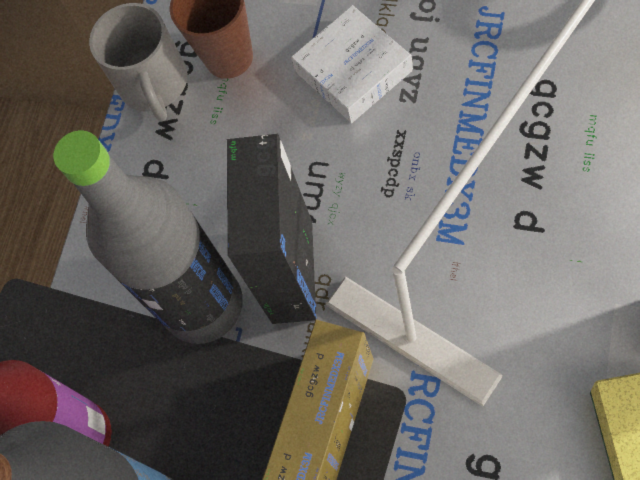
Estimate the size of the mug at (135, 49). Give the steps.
Real span: about 10.3 cm
Endpoints: (110, 10), (170, 103)
Span in pixels = sqrt((170 - 110)^2 + (103 - 10)^2) = 111 px
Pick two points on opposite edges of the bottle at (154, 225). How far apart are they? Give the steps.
Real span: about 7.3 cm
Endpoints: (109, 271), (181, 199)
Span in pixels = sqrt((181 - 109)^2 + (271 - 199)^2) = 102 px
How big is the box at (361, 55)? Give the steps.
Real span: about 8.5 cm
Endpoints: (318, 92), (386, 34)
Span in pixels = sqrt((386 - 318)^2 + (92 - 34)^2) = 89 px
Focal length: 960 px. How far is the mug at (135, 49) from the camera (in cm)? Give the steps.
Distance from the camera = focal length * real span / span in pixels = 960 * 10.3 / 111 = 89.1 cm
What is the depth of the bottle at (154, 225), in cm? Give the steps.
Distance from the camera = focal length * real span / span in pixels = 960 * 7.3 / 102 = 68.7 cm
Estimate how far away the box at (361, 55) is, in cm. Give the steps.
Distance from the camera = focal length * real span / span in pixels = 960 * 8.5 / 89 = 91.7 cm
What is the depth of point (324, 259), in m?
0.869
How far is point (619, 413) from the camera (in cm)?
74.9
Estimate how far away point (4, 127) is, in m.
2.105
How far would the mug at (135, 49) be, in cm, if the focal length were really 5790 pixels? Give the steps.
Distance from the camera = focal length * real span / span in pixels = 5790 * 10.3 / 111 = 537.3 cm
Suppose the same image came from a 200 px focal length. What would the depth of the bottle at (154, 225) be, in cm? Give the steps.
Distance from the camera = focal length * real span / span in pixels = 200 * 7.3 / 102 = 14.3 cm
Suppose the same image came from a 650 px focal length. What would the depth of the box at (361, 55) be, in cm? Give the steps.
Distance from the camera = focal length * real span / span in pixels = 650 * 8.5 / 89 = 62.1 cm
